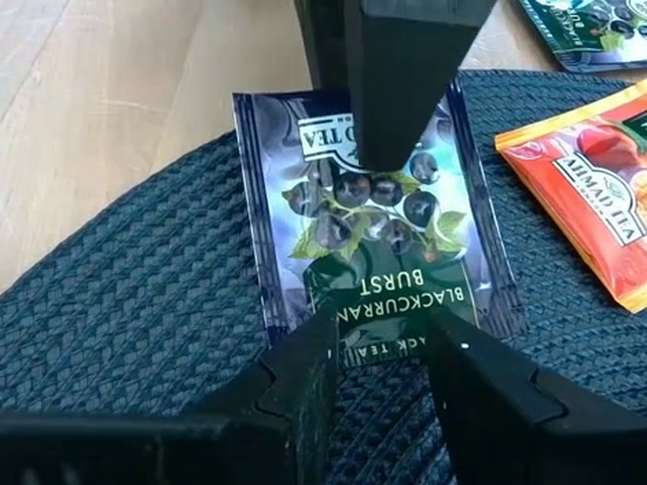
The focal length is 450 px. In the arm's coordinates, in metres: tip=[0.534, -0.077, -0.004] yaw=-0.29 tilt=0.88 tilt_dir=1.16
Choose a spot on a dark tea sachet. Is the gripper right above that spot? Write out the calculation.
Dark tea sachet: pixel (378, 245)
Spot straight below the gripper: (370, 329)
Gap right in the picture: about 0.000 m
Gap up in the picture: about 0.017 m
Picture right, in the arm's axes = (cos(yaw), sin(yaw)) = (cos(-0.29), sin(-0.29)) = (0.958, -0.286)
Picture up, in the arm's axes = (-sin(yaw), cos(yaw)) = (0.286, 0.958)
Move = gap right * picture right + gap up * picture up = 0.000 * (0.958, -0.286) + 0.017 * (0.286, 0.958) = (0.005, 0.016) m
Goal = tip + move = (0.534, -0.077) + (0.005, 0.016) = (0.539, -0.061) m
Length of the move = sqrt(0.005^2 + 0.016^2) = 0.017 m
Lined up (within 0.02 m)? 0.017 < 0.02, so yes
